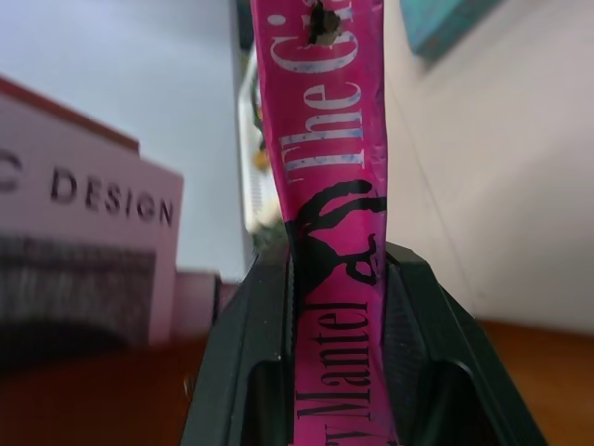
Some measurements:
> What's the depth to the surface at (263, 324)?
6.3 centimeters
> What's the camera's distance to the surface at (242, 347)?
6.1 centimeters
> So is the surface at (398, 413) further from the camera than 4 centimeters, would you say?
yes
